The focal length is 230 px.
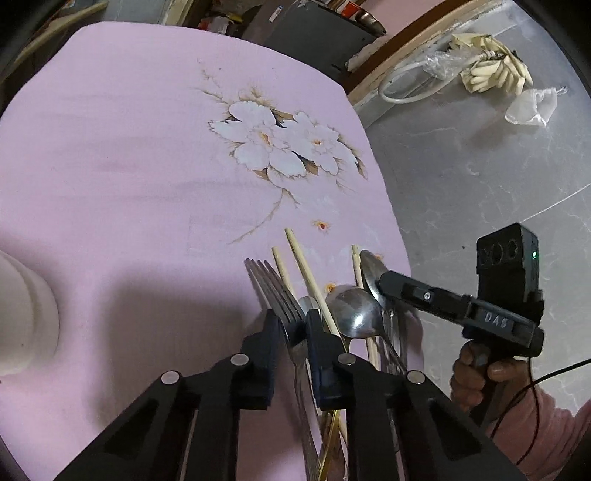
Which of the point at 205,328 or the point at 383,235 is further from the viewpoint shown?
the point at 383,235

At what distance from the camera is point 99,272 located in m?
0.087

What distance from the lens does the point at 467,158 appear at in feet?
1.567

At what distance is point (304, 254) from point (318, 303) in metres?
0.036

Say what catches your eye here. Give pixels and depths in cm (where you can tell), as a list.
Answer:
- steel fork [275,292]: 13.4 cm
- grey tiled floor [480,166]
- pink tablecloth [129,166]: 11.0 cm
- white utensil cup [22,310]

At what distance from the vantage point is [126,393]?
0.075m

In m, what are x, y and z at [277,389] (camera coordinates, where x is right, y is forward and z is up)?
(-0.009, 0.118, -0.077)

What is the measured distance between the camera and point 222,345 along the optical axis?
112mm

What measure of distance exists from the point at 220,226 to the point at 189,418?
0.349ft

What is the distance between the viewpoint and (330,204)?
0.641ft

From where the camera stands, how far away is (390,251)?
227 millimetres

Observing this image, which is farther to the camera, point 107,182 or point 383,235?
point 383,235

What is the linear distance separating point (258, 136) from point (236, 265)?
122 mm

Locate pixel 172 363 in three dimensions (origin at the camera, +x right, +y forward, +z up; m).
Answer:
(-0.060, 0.095, -0.053)

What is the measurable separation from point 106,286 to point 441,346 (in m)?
0.756

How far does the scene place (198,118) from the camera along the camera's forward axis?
5.96 inches

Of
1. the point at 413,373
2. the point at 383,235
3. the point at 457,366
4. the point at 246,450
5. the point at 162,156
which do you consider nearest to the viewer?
the point at 413,373

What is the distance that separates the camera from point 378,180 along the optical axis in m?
0.271
